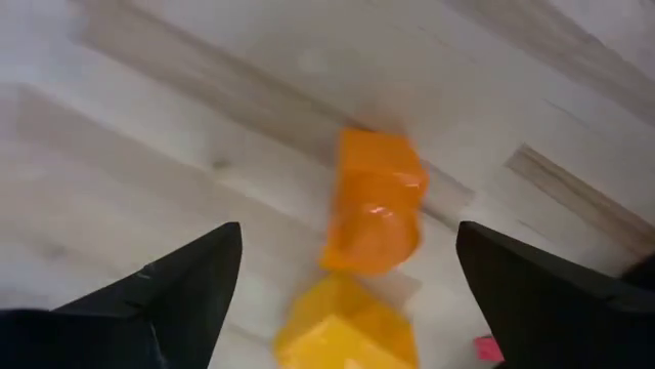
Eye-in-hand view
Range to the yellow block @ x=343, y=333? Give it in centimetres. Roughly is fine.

Approximately 16 cm.

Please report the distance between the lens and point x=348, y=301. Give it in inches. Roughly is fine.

Approximately 7 in.

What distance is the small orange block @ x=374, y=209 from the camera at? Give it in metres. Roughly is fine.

Approximately 0.11 m.

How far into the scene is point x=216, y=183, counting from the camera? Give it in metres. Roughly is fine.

Approximately 0.16 m.

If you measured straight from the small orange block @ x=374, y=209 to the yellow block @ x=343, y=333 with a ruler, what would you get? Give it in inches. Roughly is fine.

Approximately 3 in.

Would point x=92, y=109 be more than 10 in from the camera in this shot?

Nope.

